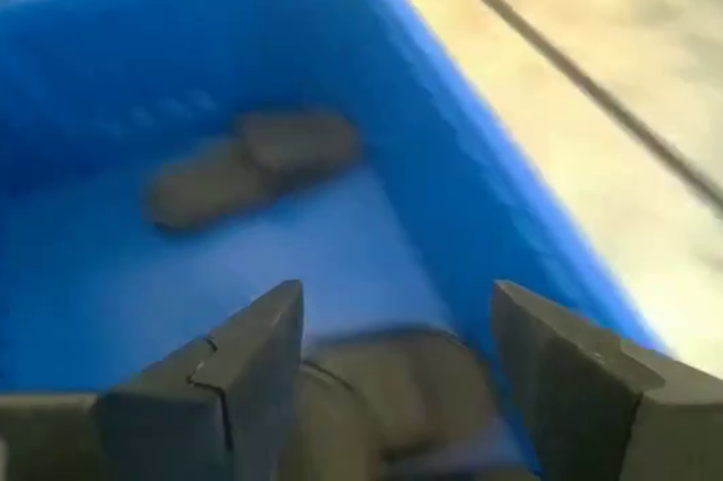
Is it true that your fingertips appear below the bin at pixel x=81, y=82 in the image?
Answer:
yes
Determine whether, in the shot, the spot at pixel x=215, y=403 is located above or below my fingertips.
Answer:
below
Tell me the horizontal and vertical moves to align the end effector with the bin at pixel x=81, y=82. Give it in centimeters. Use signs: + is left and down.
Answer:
[+26.2, -4.4]
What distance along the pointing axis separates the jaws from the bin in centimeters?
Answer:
32.5
